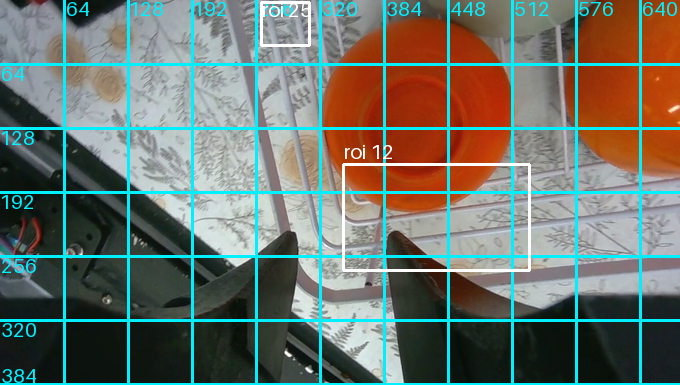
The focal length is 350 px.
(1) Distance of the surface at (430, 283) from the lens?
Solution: 3.5 inches
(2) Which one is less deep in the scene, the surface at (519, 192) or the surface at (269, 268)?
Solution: the surface at (269, 268)
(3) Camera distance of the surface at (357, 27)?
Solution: 9.1 inches
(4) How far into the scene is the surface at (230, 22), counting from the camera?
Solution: 9.6 inches
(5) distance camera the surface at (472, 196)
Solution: 9.6 inches
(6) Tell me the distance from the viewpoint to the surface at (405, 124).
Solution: 6.4 inches
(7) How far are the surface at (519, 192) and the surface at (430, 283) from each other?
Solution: 7.1 inches
